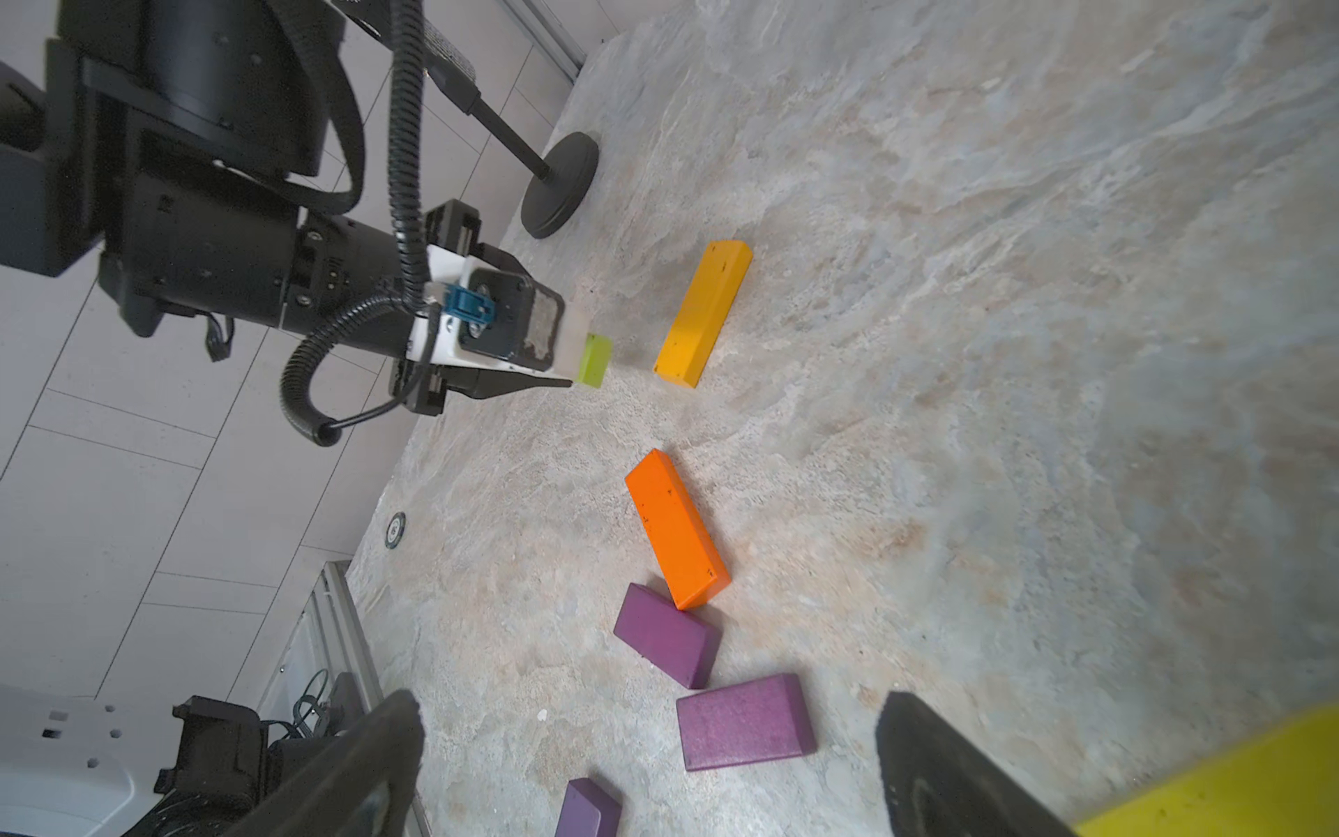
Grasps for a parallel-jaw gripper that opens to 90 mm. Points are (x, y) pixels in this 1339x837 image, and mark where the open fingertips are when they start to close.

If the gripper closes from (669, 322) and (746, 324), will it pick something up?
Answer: Yes

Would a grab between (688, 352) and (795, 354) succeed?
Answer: No

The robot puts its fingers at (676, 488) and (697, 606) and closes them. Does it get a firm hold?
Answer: No

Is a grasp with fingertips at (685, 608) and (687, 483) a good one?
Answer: No

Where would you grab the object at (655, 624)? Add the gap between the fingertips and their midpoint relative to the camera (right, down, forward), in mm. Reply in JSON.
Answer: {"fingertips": [[626, 661], [736, 556]], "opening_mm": 90, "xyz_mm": [17, 87, 261]}

